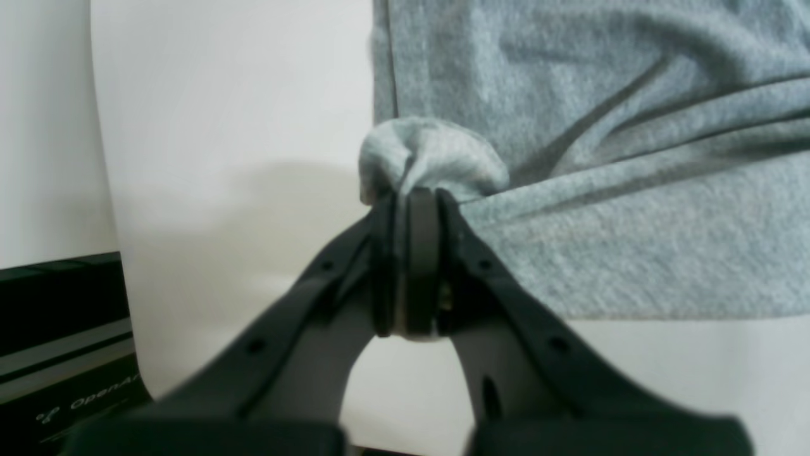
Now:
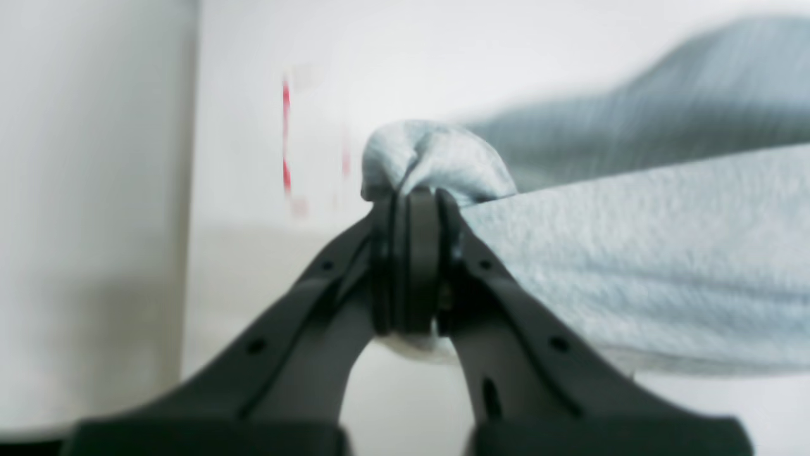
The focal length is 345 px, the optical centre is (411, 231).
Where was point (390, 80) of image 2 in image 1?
out of view
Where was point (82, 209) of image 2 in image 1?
out of view
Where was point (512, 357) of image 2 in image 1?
on the gripper
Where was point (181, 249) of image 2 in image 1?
[89, 36]
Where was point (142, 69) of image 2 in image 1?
out of view
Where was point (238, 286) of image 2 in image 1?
[159, 64]
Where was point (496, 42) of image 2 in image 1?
out of view
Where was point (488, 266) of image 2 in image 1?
on the gripper
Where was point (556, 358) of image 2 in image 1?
on the gripper
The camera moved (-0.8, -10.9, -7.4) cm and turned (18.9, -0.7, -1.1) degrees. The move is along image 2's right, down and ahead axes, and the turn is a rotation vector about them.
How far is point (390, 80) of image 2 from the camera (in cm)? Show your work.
Match in image 1: out of view, so can't triangulate
Depth by eye ≈ 38.0 cm
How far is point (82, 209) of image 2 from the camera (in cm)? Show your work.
Match in image 1: out of view, so can't triangulate
Depth by eye ≈ 43.2 cm
